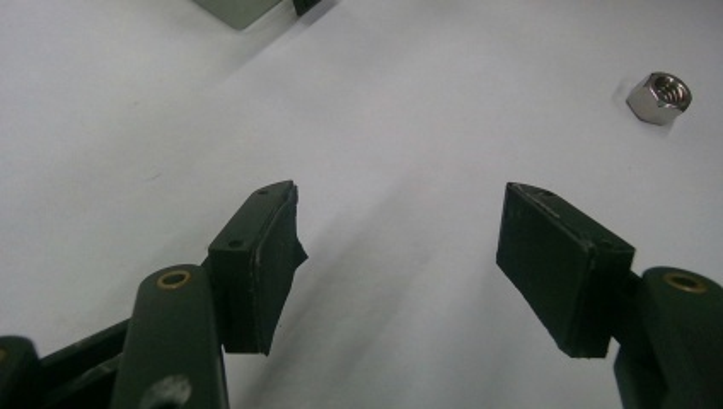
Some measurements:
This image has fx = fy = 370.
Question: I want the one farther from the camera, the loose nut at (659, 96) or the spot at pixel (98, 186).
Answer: The loose nut at (659, 96)

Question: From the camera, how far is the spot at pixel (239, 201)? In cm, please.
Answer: 13.5 centimetres

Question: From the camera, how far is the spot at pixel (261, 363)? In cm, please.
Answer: 11.5 centimetres

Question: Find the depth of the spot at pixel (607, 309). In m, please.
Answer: 0.069 metres

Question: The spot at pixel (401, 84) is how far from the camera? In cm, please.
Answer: 16.6 centimetres

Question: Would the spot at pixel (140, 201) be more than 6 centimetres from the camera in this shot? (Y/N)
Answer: Y

